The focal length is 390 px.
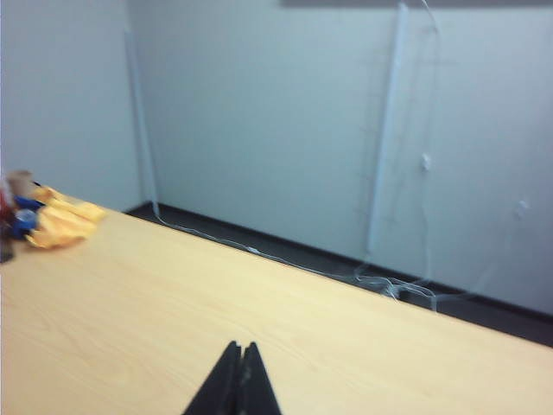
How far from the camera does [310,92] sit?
203.0 cm

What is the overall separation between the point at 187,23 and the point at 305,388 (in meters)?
2.139

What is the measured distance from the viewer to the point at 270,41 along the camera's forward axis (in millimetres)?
2022

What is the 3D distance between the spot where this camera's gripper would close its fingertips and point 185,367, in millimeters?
576

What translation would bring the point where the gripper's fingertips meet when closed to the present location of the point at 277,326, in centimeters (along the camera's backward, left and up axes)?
(-60.5, -0.2, -17.7)

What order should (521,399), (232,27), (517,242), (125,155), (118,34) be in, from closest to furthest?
1. (521,399)
2. (517,242)
3. (232,27)
4. (118,34)
5. (125,155)

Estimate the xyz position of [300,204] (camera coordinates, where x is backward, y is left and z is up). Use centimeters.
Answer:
(-235.6, -11.3, 1.1)

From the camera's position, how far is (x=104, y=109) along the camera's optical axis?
236.5cm

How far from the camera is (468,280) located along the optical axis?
2.028 metres

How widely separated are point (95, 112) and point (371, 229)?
1.736 m

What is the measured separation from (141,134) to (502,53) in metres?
2.130

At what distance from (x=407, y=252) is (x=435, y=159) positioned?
1.790 ft

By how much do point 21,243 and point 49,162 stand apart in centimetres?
137.4

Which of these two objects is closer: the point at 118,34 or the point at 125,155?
the point at 118,34

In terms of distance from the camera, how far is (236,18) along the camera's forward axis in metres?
2.058

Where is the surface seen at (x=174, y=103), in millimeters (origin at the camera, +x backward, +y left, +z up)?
(-2467, 672, 645)

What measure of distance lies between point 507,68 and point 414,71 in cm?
36.3

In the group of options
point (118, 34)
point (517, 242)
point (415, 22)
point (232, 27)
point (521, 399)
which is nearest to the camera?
point (521, 399)

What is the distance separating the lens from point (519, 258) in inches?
73.14

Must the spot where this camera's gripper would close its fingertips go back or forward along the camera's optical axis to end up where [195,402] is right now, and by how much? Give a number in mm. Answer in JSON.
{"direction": "back", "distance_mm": 19}

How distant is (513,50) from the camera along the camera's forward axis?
5.093 feet

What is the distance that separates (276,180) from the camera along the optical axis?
2.358 meters

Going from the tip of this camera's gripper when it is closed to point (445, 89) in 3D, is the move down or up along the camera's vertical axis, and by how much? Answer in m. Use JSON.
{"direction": "up", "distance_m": 0.547}

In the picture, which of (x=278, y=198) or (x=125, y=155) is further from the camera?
(x=125, y=155)

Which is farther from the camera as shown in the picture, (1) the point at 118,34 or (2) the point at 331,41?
(1) the point at 118,34

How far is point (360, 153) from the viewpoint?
2.039 m

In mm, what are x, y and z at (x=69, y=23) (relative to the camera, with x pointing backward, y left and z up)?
(-2039, 1097, 944)
